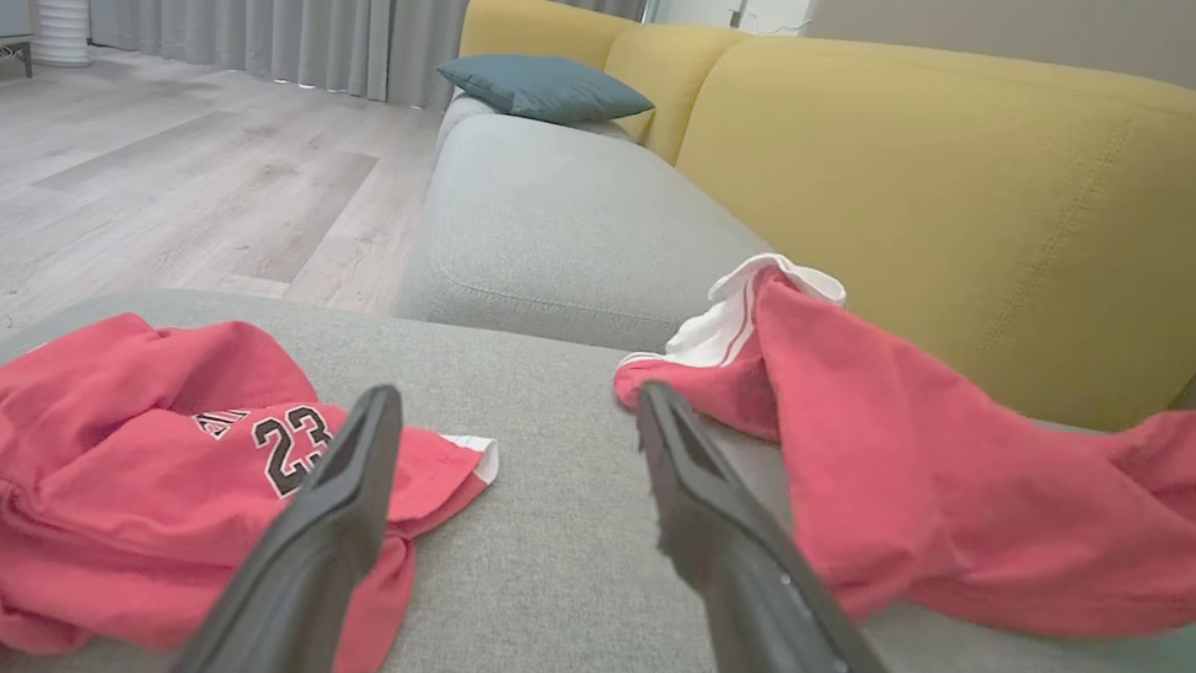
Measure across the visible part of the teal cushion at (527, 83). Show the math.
Real span ≈ 64.5 cm
Opposite edges: (439, 66), (650, 108)
Span in pixels = sqrt((650 - 439)^2 + (108 - 66)^2) = 215 px
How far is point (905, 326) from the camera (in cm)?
72.0
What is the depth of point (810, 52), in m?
1.112
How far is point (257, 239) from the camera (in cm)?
143.2
